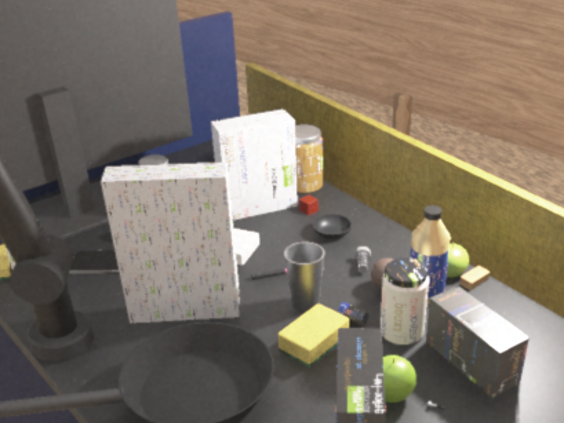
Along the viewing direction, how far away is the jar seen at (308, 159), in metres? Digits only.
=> 1.70
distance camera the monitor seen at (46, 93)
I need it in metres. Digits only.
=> 1.56
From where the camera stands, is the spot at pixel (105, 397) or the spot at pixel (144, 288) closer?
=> spot at pixel (105, 397)
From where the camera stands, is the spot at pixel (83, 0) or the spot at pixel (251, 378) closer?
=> spot at pixel (251, 378)
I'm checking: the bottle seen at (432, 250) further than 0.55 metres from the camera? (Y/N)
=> Y.
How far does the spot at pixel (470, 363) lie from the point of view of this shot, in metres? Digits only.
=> 1.19
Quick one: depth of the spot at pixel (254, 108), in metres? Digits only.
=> 2.04
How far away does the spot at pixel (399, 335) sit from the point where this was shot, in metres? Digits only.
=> 1.27
